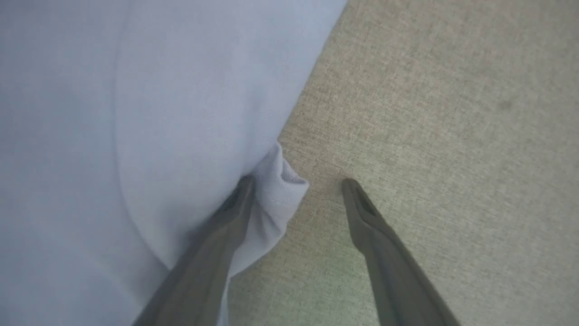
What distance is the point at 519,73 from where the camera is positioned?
9.9 centimetres

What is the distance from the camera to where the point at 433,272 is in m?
0.105

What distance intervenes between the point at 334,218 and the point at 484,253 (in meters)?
0.078

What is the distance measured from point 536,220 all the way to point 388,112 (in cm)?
9.9

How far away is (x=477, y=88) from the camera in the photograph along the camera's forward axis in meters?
0.097

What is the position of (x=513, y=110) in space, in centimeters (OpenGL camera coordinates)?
(10.3, 2.3, -10.0)

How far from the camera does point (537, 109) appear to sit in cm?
10.2

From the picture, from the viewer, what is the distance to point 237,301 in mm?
101

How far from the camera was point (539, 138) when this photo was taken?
104 mm

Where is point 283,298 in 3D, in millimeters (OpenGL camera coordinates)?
(-3, -64, -103)

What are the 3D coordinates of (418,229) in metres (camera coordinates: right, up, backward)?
(0.059, -0.032, -0.103)

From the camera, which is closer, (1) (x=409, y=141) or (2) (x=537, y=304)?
(1) (x=409, y=141)

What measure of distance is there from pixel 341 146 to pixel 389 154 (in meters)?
0.021

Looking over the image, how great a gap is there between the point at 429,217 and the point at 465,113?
4.9cm

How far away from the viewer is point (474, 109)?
98 mm

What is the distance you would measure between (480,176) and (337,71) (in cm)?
8.1

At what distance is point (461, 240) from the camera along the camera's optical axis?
10.5 cm

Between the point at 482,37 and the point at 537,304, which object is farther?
the point at 537,304

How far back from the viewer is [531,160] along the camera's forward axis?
0.104 m

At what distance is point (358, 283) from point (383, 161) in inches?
2.29
